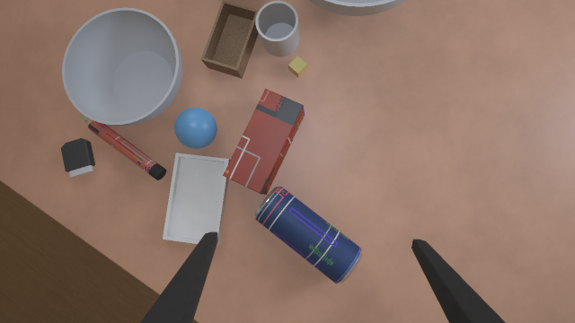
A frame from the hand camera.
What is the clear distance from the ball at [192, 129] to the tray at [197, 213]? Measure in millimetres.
10

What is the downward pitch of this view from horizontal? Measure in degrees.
82

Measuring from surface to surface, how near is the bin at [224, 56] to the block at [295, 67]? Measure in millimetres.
59

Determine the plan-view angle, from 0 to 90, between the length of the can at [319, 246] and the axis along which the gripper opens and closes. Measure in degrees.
36

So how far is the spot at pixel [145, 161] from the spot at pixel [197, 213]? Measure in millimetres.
99

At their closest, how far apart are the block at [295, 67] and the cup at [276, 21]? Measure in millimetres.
14

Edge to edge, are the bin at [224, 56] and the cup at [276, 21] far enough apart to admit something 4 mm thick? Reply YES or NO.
YES.

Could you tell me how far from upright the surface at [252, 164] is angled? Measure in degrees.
90

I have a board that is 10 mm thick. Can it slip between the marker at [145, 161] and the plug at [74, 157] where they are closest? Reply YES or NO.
YES.

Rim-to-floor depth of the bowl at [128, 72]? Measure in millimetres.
59

